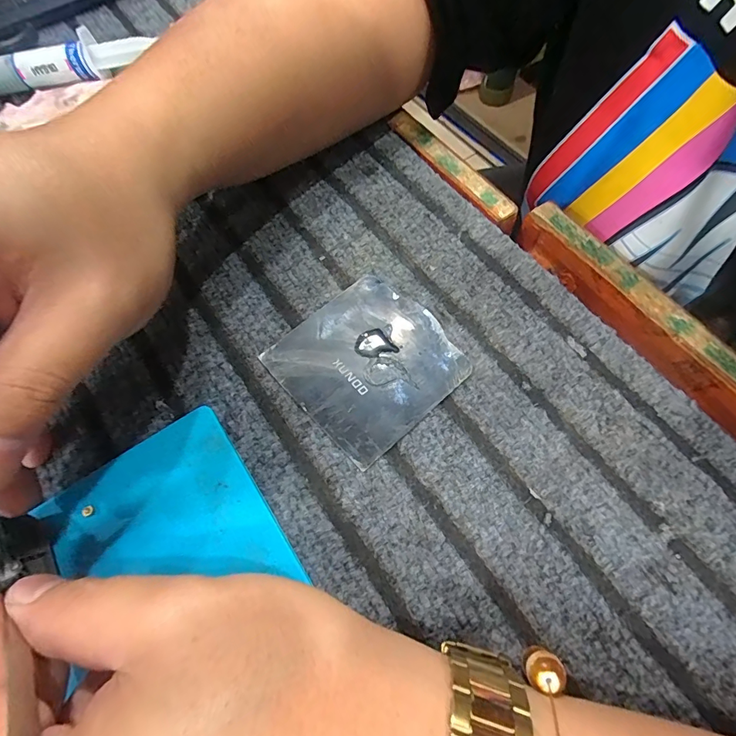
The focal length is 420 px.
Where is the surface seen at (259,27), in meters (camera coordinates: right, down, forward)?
(-0.049, -0.154, 0.190)

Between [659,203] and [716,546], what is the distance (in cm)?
15.9

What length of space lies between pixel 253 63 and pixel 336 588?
0.23 metres

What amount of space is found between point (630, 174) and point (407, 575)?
8.99 inches

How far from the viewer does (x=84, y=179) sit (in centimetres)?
13.4

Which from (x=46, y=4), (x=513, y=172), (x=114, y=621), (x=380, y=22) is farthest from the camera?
(x=513, y=172)

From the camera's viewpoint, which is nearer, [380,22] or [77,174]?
[77,174]

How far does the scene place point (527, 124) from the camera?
1246mm

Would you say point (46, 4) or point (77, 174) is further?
point (46, 4)

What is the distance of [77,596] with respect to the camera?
12.6 centimetres

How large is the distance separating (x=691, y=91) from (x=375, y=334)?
17.1cm

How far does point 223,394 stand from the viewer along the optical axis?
20.5cm

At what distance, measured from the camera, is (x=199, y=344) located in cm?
21.5

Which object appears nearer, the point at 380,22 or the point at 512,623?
the point at 512,623

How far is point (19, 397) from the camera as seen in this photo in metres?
0.13

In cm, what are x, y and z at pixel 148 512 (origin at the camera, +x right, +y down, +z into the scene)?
(-9.4, 6.2, 18.0)

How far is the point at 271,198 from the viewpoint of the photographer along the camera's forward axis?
0.26 m

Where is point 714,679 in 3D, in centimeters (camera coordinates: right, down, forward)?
(12.6, 11.4, 15.4)

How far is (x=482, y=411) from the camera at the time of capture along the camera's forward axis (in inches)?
7.77

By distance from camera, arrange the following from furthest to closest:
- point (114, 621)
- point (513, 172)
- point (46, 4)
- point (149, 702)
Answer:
point (513, 172)
point (46, 4)
point (114, 621)
point (149, 702)

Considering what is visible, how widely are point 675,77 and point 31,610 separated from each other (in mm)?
313

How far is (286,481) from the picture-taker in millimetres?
187

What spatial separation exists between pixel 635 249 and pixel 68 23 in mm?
452
